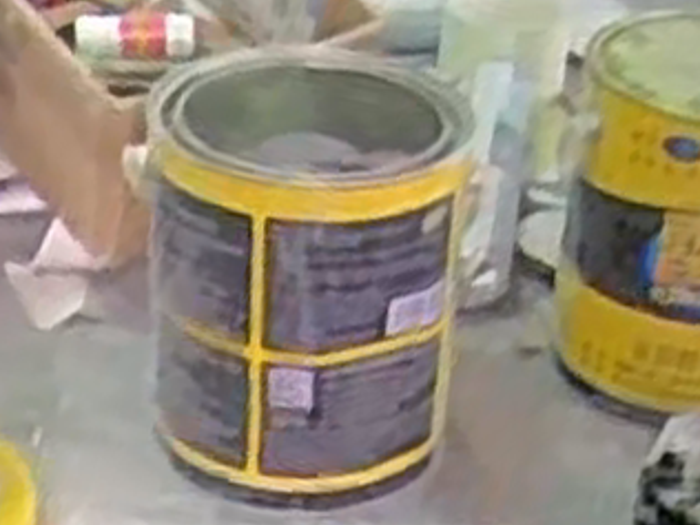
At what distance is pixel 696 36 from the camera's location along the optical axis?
893 millimetres

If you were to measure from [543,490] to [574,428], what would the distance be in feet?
0.19

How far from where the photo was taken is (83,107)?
84.5 centimetres

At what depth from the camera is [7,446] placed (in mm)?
797

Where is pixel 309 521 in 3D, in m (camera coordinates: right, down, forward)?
(-0.019, 0.118, 0.801)

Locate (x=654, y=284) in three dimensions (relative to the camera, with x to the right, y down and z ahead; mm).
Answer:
(147, 10, 845)

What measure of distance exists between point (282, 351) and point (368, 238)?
0.06 metres

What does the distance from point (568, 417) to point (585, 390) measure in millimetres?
17

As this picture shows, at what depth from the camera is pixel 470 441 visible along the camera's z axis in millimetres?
870

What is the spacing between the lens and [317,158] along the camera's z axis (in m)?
0.85

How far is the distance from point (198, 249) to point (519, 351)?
23.6 cm

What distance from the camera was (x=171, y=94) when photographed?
2.641 feet

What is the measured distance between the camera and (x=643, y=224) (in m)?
0.83

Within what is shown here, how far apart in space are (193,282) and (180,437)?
0.257ft

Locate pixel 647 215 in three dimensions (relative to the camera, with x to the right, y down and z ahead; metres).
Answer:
(0.141, -0.022, 0.832)

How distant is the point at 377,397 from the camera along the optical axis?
789 millimetres

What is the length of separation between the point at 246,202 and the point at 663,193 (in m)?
0.21

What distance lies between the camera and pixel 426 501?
0.83 meters
